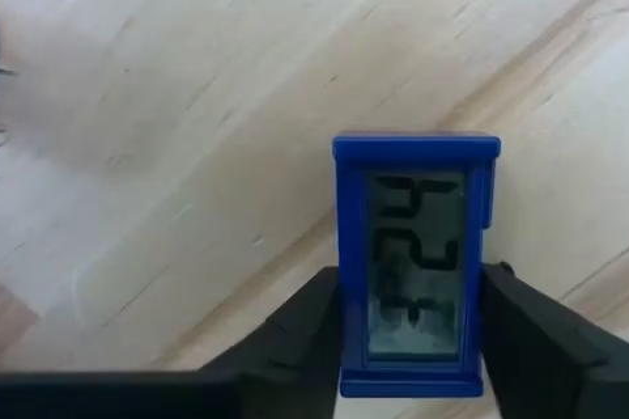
Operator: Let me know whether the small blue rectangular plastic clock seen at (415, 180) exceeds 8 cm in width. Reply YES or NO.
Robot: NO.
Operator: Length of the small blue rectangular plastic clock seen at (415, 180) (longest side), in cm? Leave out the unit.
Robot: 5.9
